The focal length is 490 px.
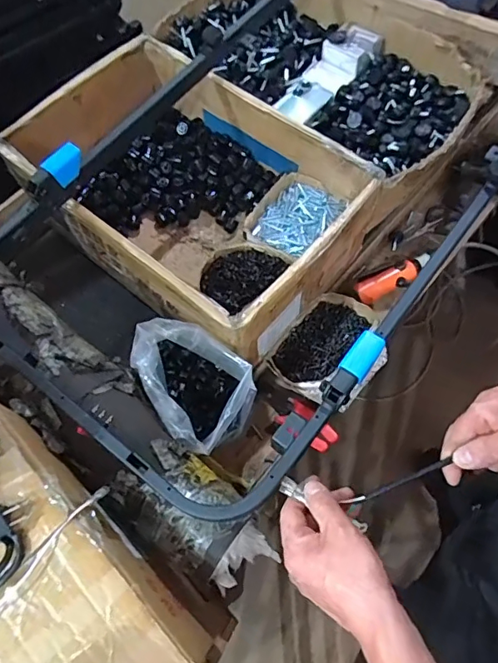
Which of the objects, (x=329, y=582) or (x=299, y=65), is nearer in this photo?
(x=329, y=582)

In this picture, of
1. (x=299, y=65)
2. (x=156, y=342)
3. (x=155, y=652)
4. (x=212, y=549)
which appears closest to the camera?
(x=155, y=652)

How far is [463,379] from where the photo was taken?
145.5cm

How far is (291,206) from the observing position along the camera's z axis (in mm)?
843

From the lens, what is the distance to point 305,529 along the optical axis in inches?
18.48

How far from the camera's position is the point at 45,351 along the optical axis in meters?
0.600

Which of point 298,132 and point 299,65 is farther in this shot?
point 299,65

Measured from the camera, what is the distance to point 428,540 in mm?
1250

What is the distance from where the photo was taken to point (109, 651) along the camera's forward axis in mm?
401

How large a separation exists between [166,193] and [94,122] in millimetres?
177

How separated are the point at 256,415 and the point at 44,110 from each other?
0.608m

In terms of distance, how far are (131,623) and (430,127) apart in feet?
2.967

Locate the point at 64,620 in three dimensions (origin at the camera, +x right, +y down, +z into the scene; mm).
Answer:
(-162, 253, 412)

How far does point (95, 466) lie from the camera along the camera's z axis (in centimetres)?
54.5

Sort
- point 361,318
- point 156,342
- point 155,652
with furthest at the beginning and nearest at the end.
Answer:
point 361,318 > point 156,342 > point 155,652

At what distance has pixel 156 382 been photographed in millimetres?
614

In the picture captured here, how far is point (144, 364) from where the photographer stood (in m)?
0.616

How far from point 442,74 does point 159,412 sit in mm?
824

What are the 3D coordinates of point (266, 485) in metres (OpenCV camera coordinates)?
(0.018, 0.157, 0.492)

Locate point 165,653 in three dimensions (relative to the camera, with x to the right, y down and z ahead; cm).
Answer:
(-7.1, 27.2, 39.9)

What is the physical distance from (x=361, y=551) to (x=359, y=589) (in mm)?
31

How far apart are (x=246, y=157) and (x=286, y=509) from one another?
2.182 ft

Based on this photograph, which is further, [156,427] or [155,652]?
[156,427]
